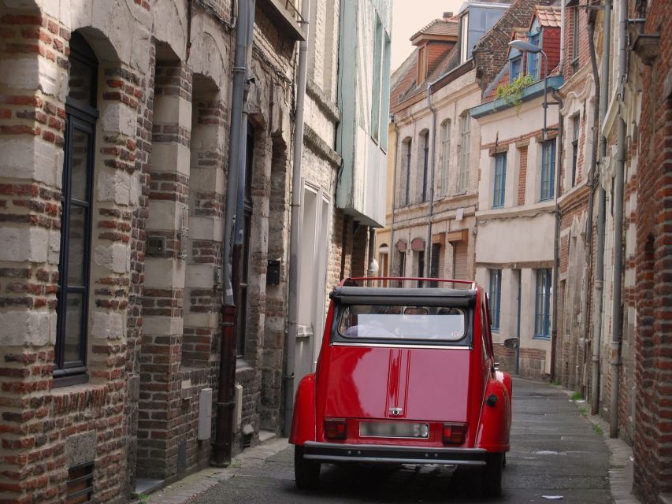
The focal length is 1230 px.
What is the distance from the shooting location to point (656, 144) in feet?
33.0

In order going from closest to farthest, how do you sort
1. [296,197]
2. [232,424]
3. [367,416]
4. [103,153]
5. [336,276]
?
[103,153], [367,416], [232,424], [296,197], [336,276]

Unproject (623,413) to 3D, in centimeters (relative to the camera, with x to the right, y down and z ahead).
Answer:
(373, 209, 1594)

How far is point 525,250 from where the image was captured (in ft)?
109

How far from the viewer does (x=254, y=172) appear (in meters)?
14.2

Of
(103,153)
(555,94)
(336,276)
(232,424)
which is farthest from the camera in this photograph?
(555,94)

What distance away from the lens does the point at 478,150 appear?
121ft

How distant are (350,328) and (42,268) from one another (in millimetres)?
4355

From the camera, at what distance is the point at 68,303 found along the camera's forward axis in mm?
8590

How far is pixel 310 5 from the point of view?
55.5 ft

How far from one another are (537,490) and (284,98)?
613 centimetres

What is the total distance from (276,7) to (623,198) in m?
6.20

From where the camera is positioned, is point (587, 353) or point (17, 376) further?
point (587, 353)

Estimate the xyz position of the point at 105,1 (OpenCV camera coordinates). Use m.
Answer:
(-1.59, -1.74, 8.51)

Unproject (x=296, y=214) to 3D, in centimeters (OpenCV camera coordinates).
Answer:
(-51, -48, 1580)

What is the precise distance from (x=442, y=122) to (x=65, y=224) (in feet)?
105

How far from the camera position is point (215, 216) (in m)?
11.9

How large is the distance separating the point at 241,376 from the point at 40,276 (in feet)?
20.3

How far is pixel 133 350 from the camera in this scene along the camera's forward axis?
9520mm

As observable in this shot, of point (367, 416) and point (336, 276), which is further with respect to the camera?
point (336, 276)

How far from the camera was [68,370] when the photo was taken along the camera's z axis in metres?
8.50

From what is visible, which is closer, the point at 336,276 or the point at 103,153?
the point at 103,153

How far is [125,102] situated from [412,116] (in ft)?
111
